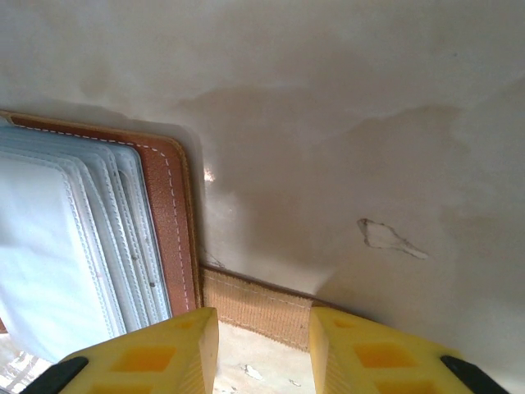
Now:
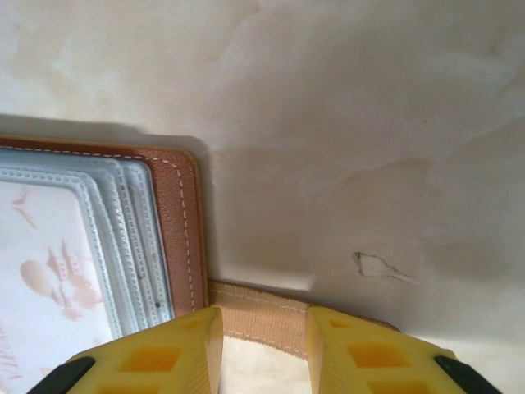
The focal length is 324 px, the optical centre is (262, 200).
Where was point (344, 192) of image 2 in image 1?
[349, 145]
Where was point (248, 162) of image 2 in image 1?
[242, 106]
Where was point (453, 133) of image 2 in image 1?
[491, 70]
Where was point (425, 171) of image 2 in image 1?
[450, 120]
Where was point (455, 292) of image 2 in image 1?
[478, 275]
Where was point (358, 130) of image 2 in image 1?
[370, 67]
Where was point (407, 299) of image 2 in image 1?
[419, 278]
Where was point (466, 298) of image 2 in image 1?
[491, 283]
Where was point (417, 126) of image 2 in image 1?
[443, 61]
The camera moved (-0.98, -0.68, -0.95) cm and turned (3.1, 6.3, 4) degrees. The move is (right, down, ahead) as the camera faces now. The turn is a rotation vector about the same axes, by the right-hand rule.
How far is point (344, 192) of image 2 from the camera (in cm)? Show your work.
In image 1: (349, 145)
Lens distortion: small
With the camera's turn undone = (349, 145) rotated by (-3.1, -6.3, -4) degrees = (308, 159)
Parallax in x = 308 - 344 = -36 px
Pixels from centre = 308 - 262 = 46 px
Depth = (focal length · move right - pixels from centre · move ahead) / parallax = (324 · (-0.98) - 46 · (-0.95)) / (-36) = (-317.52 - (-43.7)) / (-36) = -273.82 / (-36) = 7.6 cm
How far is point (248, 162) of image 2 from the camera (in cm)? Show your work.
In image 1: (242, 106)
Lens distortion: small
With the camera's turn undone = (242, 106) rotated by (-3.1, -6.3, -4) degrees = (200, 126)
Parallax in x = 200 - 248 = -48 px
Pixels from centre = 200 - 262 = -62 px
Depth = (focal length · move right - pixels from centre · move ahead) / parallax = (324 · (-0.98) - (-62) · (-0.95)) / (-48) = (-317.52 - 58.9) / (-48) = -376.42 / (-48) = 7.8 cm
